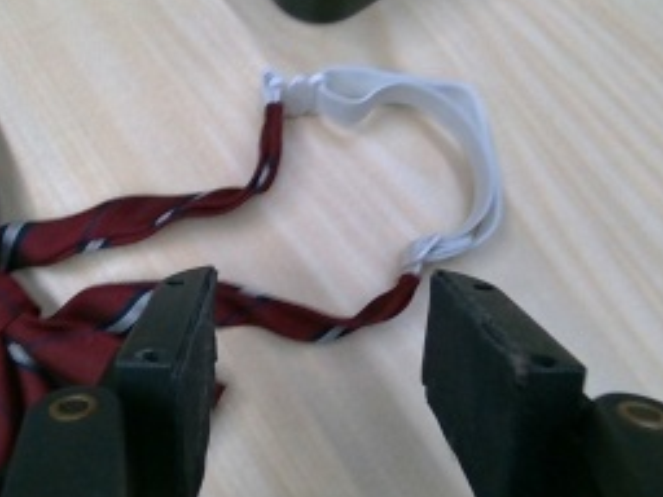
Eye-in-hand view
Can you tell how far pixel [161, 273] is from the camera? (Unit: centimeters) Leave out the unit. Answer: 16.2
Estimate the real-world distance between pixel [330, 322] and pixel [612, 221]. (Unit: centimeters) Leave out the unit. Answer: 9.5
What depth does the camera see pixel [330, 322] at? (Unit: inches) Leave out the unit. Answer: 6.2
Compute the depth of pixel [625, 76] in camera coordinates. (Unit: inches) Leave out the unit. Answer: 7.8
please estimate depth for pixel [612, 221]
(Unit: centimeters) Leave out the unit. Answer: 18.4
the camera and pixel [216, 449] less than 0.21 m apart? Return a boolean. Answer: true
